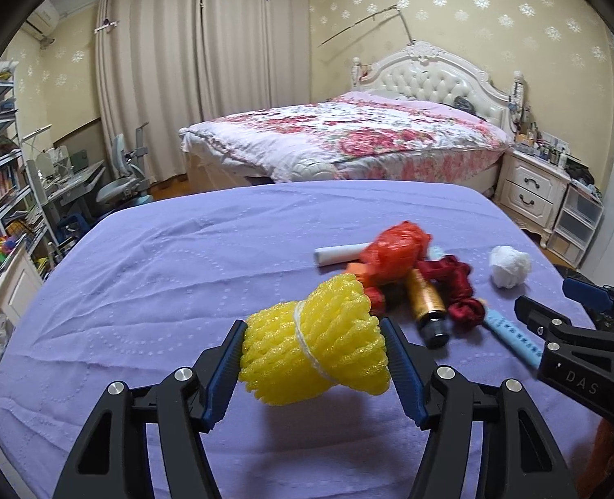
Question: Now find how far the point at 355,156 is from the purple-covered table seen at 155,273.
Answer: About 53.0 centimetres, straight-line.

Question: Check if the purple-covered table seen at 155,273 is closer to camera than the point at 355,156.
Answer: yes

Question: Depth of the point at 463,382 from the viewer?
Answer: The camera is 5.9 centimetres from the point at 463,382.

